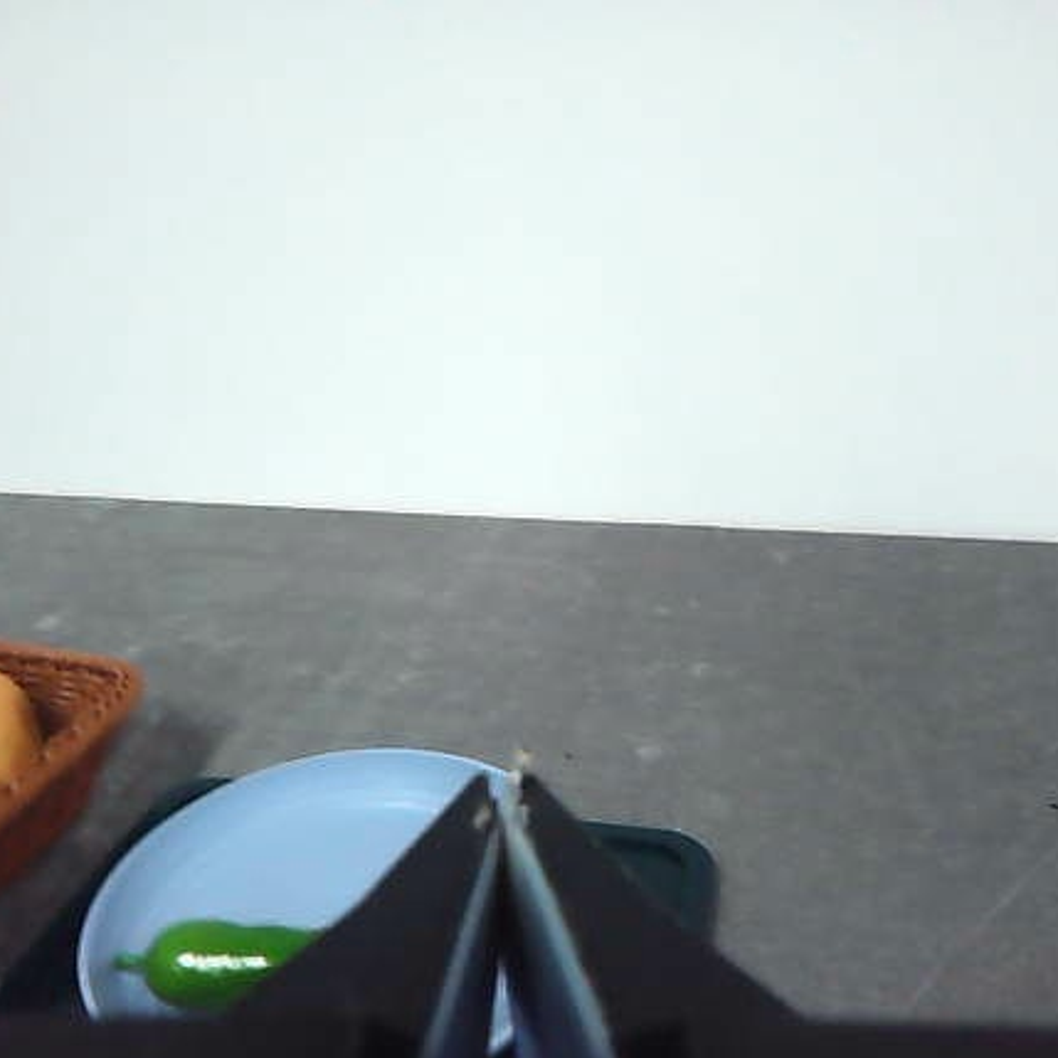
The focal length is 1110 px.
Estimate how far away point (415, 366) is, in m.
0.799
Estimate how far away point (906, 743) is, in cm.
55.6
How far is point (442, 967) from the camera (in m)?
0.085
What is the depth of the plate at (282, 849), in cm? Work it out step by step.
Actual size ~ 18.0 cm
Edges: (76, 972), (446, 755)
Apparent size = sqrt((446 - 76)**2 + (972 - 755)**2) = 429 px
Depth = focal length * actual size / apparent size = 1110 * 18.0 / 429 = 46.6 cm
